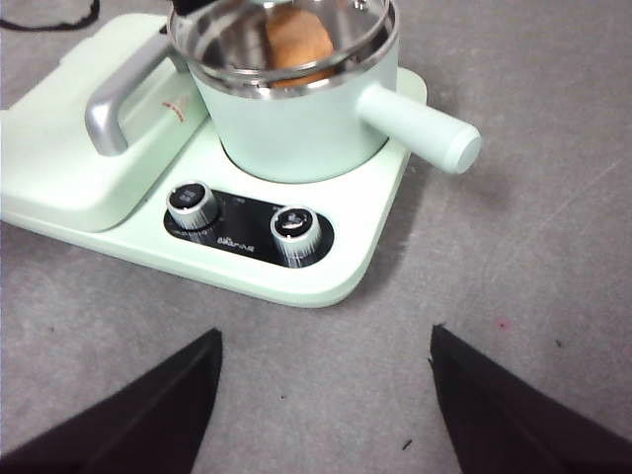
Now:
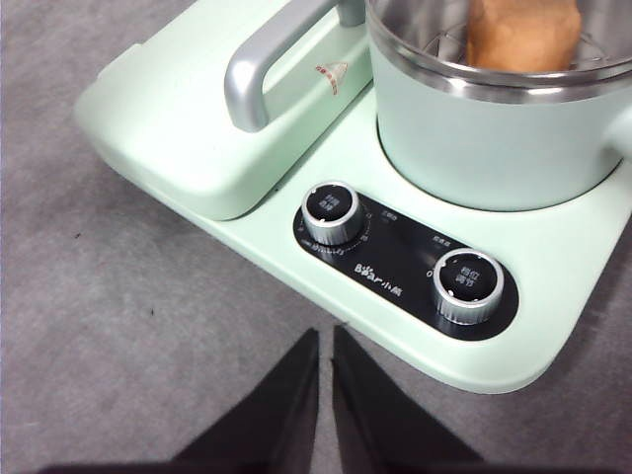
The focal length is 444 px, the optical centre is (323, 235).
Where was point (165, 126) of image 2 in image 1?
[40, 165]
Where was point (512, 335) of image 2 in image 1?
[334, 254]
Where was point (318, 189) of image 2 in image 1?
[177, 189]
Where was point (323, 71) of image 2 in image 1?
[168, 105]
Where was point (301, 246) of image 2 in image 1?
[173, 235]
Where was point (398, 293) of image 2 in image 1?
[252, 250]
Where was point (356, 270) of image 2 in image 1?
[219, 241]
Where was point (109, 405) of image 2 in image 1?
[24, 412]
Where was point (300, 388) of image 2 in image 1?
on the gripper
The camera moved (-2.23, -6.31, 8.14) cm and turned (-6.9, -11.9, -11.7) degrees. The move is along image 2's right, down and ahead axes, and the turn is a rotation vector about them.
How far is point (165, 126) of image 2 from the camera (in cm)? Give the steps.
Same point in image 1: (40, 165)
Lens distortion: small
Without the rotation = (40, 165) rotated by (6.9, 11.9, 11.7) degrees = (172, 75)
Shift in y = 75 - 126 = -51 px
Pixels from centre = 75 - 235 = -160 px
Depth = (focal length · move down - pixels from centre · move ahead) / shift = (444 · (-6.31) - (-160) · 8.14) / (-51) = (-2801.64 - (-1302.4)) / (-51) = -1499.24 / (-51) = 29.4 cm
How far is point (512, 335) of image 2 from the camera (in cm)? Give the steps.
Same point in image 1: (334, 254)
Lens distortion: small
Without the rotation = (334, 254) rotated by (6.9, 11.9, 11.7) degrees = (429, 212)
Shift in y = 212 - 335 = -123 px
Pixels from centre = 212 - 235 = -23 px
Depth = (focal length · move down - pixels from centre · move ahead) / shift = (444 · (-6.31) - (-23) · 8.14) / (-123) = (-2801.64 - (-187.22)) / (-123) = -2614.42 / (-123) = 21.3 cm
